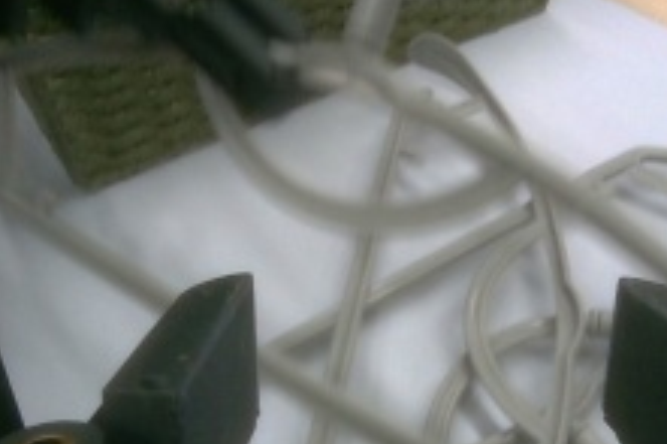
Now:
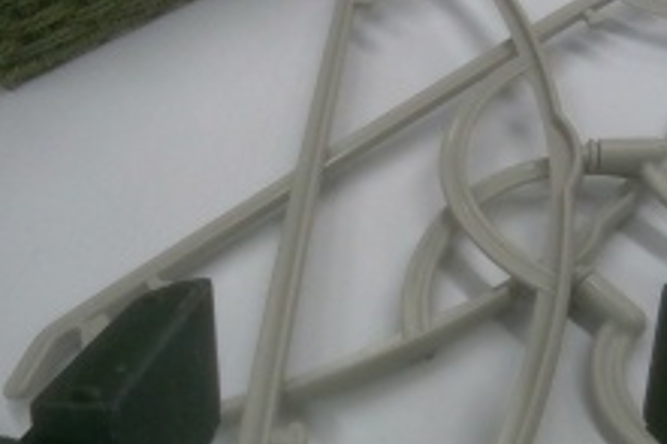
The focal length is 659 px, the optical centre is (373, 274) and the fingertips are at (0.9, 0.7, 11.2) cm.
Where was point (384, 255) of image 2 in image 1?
[411, 389]
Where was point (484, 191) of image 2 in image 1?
[499, 342]
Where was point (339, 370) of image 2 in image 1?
out of view
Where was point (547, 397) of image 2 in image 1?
out of view
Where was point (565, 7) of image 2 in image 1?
[580, 177]
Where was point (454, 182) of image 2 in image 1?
[474, 329]
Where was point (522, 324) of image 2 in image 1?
out of view
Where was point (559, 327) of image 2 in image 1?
out of view
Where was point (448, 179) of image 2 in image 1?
[470, 326]
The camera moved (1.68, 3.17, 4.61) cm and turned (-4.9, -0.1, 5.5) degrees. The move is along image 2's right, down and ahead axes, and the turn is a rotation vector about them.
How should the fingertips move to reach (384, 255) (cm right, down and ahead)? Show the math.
Match in image 1: (411, 389)
Lens distortion: small
Corrected for the turn = (411, 389) rotated by (4.9, 0.1, -5.5) degrees = (420, 328)
Disparity in y = 328 − 255 = 73 px
Pixels from centre = 328 − 274 = 54 px
Depth = (focal length × move down − pixels from centre × move ahead) / disparity = (659 × 3.17 − 54 × 4.61) / 73 = (2089.03 − 248.94) / 73 = 1840.09 / 73 = 25.2 cm
Right of the camera = (x − centre x) × depth / focal length = (384 − 373) × 25.2 / 659 = 0.4 cm
Down from the camera = (y − centre y) × depth / focal length = (255 − 274) × 25.2 / 659 = -0.7 cm
Offset = (right, down, depth) − fingertips = (0.4, -0.7, 25.2) − (0.9, 0.7, 11.2) = (-0.5, -1.4, 14.0) cm
Between the fingers? no
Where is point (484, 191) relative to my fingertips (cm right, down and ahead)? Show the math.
Match in image 1: (499, 342)
Lens distortion: small
Corrected for the turn = (499, 342) rotated by (4.9, 0.1, -5.5) degrees = (503, 273)
Disparity in y = 273 − 191 = 82 px
Pixels from centre = 273 − 274 = -1 px
Depth = (focal length × move down − pixels from centre × move ahead) / disparity = (659 × 3.17 − (-1) × 4.61) / 82 = (2089.03 − (-4.61)) / 82 = 2093.64 / 82 = 25.5 cm
Right of the camera = (x − centre x) × depth / focal length = (484 − 373) × 25.5 / 659 = 4.3 cm
Down from the camera = (y − centre y) × depth / focal length = (191 − 274) × 25.5 / 659 = -3.2 cm
Offset = (right, down, depth) − fingertips = (4.3, -3.2, 25.5) − (0.9, 0.7, 11.2) = (3.4, -3.9, 14.3) cm
Between the fingers? no
